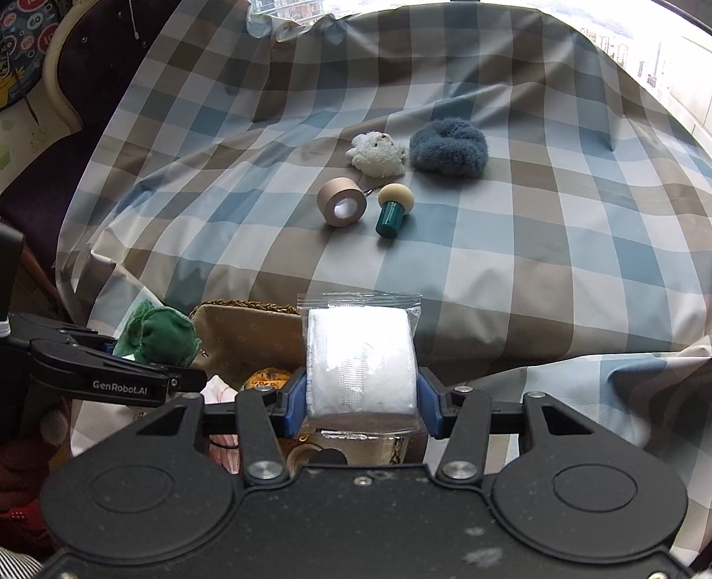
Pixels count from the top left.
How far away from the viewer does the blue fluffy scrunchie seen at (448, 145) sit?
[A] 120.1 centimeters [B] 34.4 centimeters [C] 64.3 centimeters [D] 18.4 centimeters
B
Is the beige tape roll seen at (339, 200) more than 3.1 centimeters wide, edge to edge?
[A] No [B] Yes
B
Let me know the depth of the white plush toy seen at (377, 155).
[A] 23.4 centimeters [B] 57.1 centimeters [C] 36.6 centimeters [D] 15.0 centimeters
C
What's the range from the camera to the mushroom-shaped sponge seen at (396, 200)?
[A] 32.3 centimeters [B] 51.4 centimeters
A
